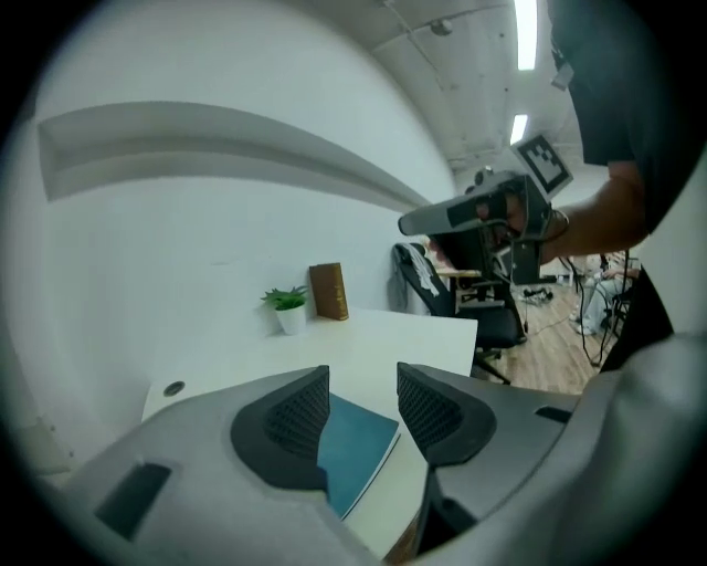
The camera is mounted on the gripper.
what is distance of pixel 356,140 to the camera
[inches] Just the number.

27.1

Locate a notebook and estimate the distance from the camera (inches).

358,436, 6.7 in

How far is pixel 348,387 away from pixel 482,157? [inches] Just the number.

202.1

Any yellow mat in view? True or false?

False

